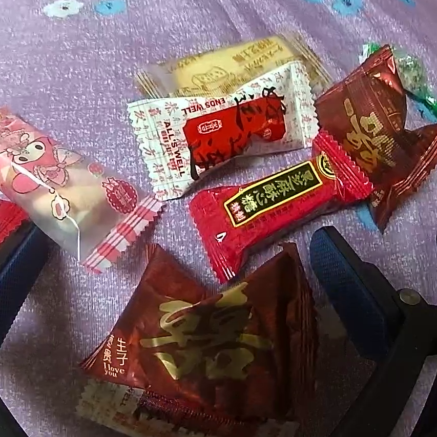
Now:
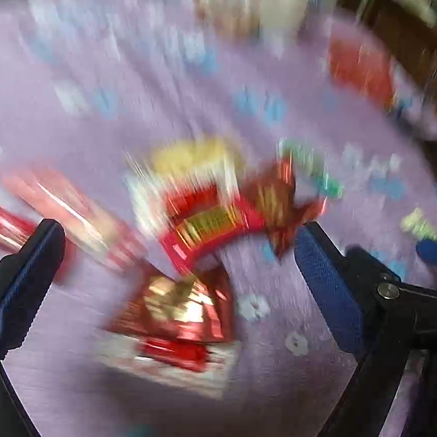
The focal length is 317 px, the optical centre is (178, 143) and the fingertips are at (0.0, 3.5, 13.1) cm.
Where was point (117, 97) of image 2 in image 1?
[125, 0]
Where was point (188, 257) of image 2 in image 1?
[233, 242]
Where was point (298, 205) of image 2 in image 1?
[413, 129]
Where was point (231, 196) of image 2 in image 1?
[304, 125]
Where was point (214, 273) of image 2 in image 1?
[279, 274]
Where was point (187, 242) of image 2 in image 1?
[234, 218]
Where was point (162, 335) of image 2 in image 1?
[179, 397]
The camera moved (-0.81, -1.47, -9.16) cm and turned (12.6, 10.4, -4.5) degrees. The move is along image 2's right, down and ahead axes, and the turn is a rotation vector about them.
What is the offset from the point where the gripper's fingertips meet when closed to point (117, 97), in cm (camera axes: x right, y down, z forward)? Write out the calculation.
Match in image 1: (125, 0)
Lens distortion: noticeable, but triangulation still works here
With the camera's turn undone = (125, 0) rotated by (-12.6, -10.4, 4.5) degrees = (78, 68)
Disparity in x = 78 − 117 = -39 px
Pixels from centre = 78 − 178 = -100 px
Depth = (focal length × move right − pixels from centre × move ahead) / disparity = (317 × (-0.81) − (-100) × (-9.16)) / (-39) = (-256.77 − 916) / (-39) = -1172.77 / (-39) = 30.1 cm
Right of the camera ≈ -6.0 cm
Down from the camera ≈ -4.5 cm
From the fingertips = (right, down, depth) − fingertips = (-6.0, -4.5, 30.1) − (0.0, 3.5, 13.1) = (-6.0, -8.0, 17.0) cm
Would the fingertips close on that exact spot? no
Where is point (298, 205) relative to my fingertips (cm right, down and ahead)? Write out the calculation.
Match in image 1: (413, 129)
Lens distortion: too large to triangulate
Depth ≈ 20.2 cm
Right of the camera ≈ 8.2 cm
Down from the camera ≈ 4.2 cm
From the fingertips = (right, down, depth) − fingertips = (8.2, 4.2, 20.2) − (0.0, 3.5, 13.1) = (8.2, 0.7, 7.1) cm
Would the fingertips close on that exact spot? no
